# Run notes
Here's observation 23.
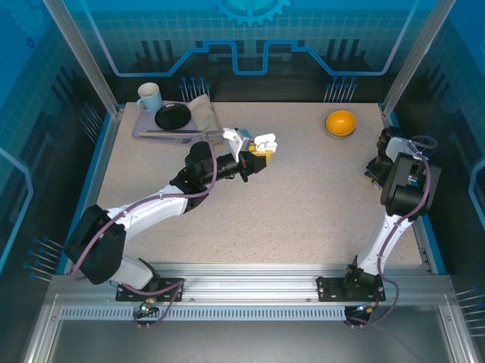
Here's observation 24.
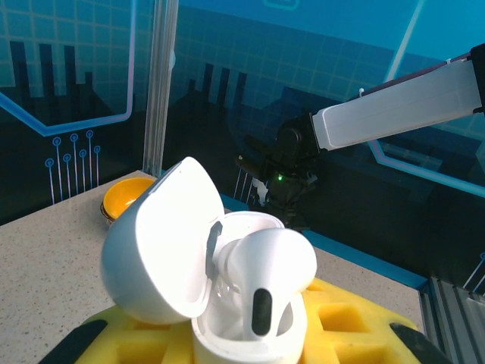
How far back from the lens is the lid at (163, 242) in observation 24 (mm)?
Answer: 58 millimetres
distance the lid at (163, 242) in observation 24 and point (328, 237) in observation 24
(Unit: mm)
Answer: 683 millimetres
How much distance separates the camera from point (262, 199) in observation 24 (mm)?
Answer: 558 millimetres
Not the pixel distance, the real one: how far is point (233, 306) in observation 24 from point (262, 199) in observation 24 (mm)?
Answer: 498 millimetres
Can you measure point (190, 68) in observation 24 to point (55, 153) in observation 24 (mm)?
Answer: 347 millimetres
